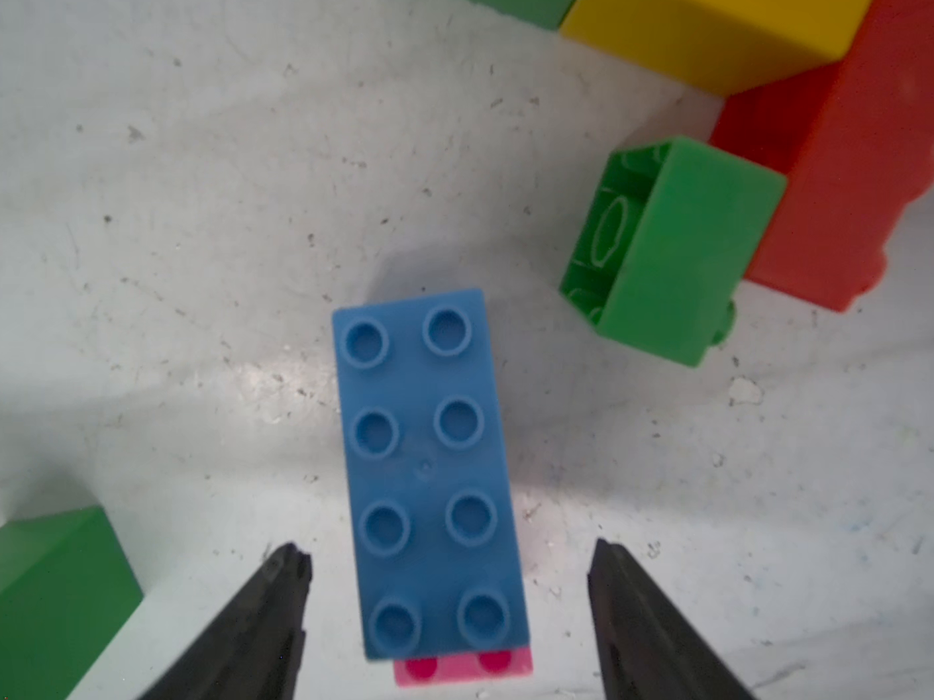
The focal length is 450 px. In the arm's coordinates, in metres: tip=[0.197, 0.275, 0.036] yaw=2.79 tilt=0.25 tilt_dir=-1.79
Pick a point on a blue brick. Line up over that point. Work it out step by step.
Blue brick: pixel (431, 506)
Where the gripper would land: (454, 569)
Gap right in the picture: about -0.004 m
Gap up in the picture: about 0.020 m
Picture right, in the arm's axes = (cos(yaw), sin(yaw)) = (cos(2.79), sin(2.79)) = (-0.939, 0.344)
Picture up, in the arm's axes = (-sin(yaw), cos(yaw)) = (-0.344, -0.939)
Move = gap right * picture right + gap up * picture up = -0.004 * (-0.939, 0.344) + 0.020 * (-0.344, -0.939) = (-0.003, -0.020) m
New position = tip + move = (0.197, 0.275) + (-0.003, -0.020) = (0.194, 0.255) m
Distance to move = sqrt((-0.003)^2 + (-0.020)^2) = 0.02022 m
Lined up already (within 0.02 m)? 0.02022 >= 0.02, so no
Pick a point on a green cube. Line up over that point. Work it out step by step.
Green cube: pixel (683, 202)
Where the gripper would land: (454, 569)
Gap right in the picture: about 0.036 m
Gap up in the picture: about 0.072 m
Picture right, in the arm's axes = (cos(yaw), sin(yaw)) = (cos(2.79), sin(2.79)) = (-0.939, 0.344)
Picture up, in the arm's axes = (-sin(yaw), cos(yaw)) = (-0.344, -0.939)
Move = gap right * picture right + gap up * picture up = 0.036 * (-0.939, 0.344) + 0.072 * (-0.344, -0.939) = (-0.059, -0.055) m
New position = tip + move = (0.197, 0.275) + (-0.059, -0.055) = (0.138, 0.220) m
Distance to move = sqrt((-0.059)^2 + (-0.055)^2) = 0.081 m
Lined up already (within 0.02 m)? 0.081 >= 0.02, so no
